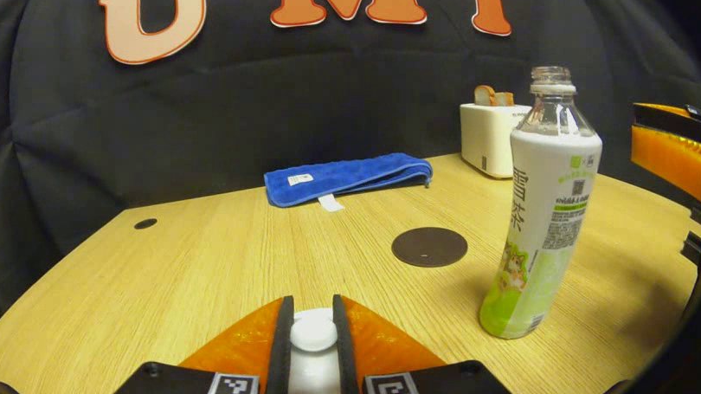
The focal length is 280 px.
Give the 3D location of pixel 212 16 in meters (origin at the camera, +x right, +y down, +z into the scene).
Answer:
(-0.251, -0.395, 0.375)

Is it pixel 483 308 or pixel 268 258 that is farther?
pixel 268 258

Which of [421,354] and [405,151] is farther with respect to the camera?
[405,151]

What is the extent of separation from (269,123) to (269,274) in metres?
0.36

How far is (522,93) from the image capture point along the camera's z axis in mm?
638

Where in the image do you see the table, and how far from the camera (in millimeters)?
[170, 283], 269 millimeters

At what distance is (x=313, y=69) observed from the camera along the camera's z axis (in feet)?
1.61

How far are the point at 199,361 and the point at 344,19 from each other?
1.977 ft

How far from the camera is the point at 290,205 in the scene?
472 millimetres

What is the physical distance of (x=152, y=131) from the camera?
446 mm

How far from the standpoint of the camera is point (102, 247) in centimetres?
34.5

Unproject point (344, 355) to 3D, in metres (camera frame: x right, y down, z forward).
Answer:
(0.000, 0.069, 0.090)

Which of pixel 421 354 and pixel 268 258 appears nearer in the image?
pixel 421 354

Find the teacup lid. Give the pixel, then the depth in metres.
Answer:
[314, 361], 0.095 metres

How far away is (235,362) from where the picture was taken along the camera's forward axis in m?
0.08

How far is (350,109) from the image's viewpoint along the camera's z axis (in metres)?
0.56

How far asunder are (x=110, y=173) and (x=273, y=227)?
0.45 metres

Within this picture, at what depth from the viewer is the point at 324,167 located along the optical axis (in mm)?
577

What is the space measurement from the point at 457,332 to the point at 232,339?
170mm
